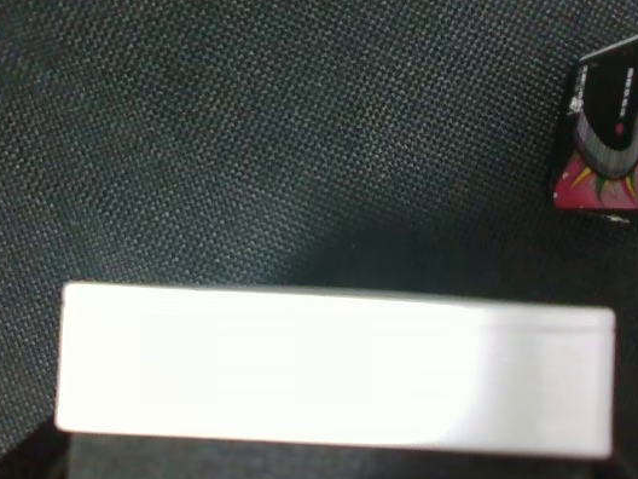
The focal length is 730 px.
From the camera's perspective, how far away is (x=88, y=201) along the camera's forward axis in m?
0.182

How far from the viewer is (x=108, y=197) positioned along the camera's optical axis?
18.2cm

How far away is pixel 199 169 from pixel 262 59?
32 mm

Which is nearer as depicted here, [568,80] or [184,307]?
[184,307]

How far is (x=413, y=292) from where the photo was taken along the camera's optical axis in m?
0.195

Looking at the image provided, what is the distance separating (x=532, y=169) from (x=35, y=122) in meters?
0.128

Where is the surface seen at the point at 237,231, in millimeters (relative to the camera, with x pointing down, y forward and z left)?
(-2, 188, 21)

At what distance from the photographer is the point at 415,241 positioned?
0.194 m

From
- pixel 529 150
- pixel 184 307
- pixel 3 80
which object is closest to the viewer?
pixel 184 307

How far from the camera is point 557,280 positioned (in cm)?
20.1

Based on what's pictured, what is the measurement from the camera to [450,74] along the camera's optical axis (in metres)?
0.193

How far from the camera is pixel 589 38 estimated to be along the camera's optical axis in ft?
0.648

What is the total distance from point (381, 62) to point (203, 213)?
0.060 metres

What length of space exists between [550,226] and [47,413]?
0.455ft

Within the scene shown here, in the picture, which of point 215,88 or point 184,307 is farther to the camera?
point 215,88

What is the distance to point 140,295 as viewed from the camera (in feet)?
0.280

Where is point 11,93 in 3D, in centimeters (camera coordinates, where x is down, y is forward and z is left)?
(-3.5, 17.7, 7.5)

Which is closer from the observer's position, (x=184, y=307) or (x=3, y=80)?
(x=184, y=307)

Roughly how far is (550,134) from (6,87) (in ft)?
0.458

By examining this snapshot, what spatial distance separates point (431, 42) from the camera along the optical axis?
0.192m

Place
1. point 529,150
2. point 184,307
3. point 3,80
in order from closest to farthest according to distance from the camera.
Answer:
point 184,307 → point 3,80 → point 529,150

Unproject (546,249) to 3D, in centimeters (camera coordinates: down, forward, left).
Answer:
(0.3, 20.0, -6.1)

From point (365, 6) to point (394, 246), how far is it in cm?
6.2
